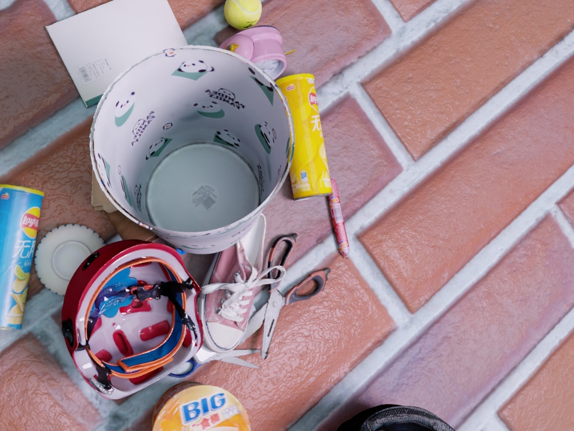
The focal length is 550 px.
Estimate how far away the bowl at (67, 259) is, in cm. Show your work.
Edge pixels: (92, 229), (45, 287)
Real size across the line of sight ≈ 11.6 cm
Size in pixels = √((92 − 45)² + (287 − 229)²) = 75 px
Depth = focal length × real size / size in pixels = 550 × 11.6 / 75 = 85.1 cm
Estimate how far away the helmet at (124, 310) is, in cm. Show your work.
Edge pixels: (127, 239), (126, 397)
Real size across the line of sight ≈ 23.2 cm
Size in pixels = √((127 − 126)² + (397 − 239)²) = 158 px
Depth = focal length × real size / size in pixels = 550 × 23.2 / 158 = 80.8 cm
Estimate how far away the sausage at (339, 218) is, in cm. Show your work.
Edge pixels: (330, 178), (346, 256)
Real size across the line of sight ≈ 14.3 cm
Size in pixels = √((346 − 330)² + (256 − 178)²) = 80 px
Depth = focal length × real size / size in pixels = 550 × 14.3 / 80 = 98.3 cm
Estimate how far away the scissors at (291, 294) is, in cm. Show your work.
Edge pixels: (329, 268), (260, 353)
Real size across the line of sight ≈ 19.0 cm
Size in pixels = √((329 − 260)² + (353 − 268)²) = 109 px
Depth = focal length × real size / size in pixels = 550 × 19.0 / 109 = 95.9 cm
